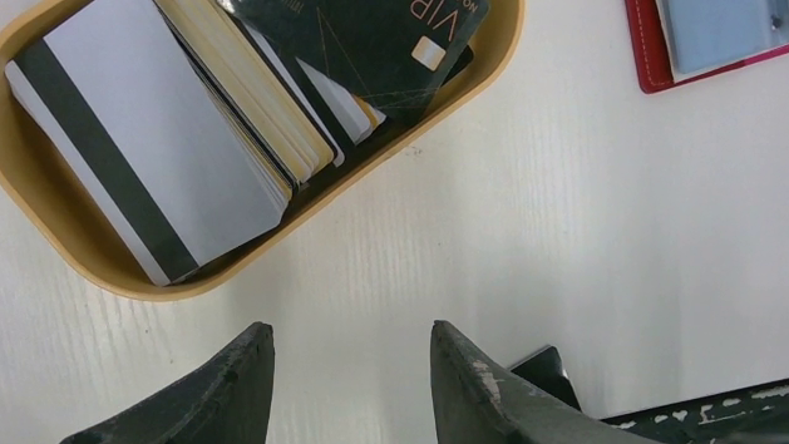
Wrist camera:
Within 0.8 inches, is the end effector aimed at the black card at (376, 21)?

No

Side offset from my fingertips to the wooden tray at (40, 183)?

About 4.2 inches to the left, I think.

Distance from the jaw tips to the card holder at (719, 15) along the approach axis?

That'd be 6.9 inches.

Looking at this photo, what's the depth of the wooden tray?

The wooden tray sits about 7.2 inches away.

What's the forward offset of the black card at (376, 21) from the fingertips along the tool axis?

Close to 4.4 inches.

Exercise: find the lateral displacement from the fingertips to the card holder at (719, 15).

7.0 inches to the right, approximately.

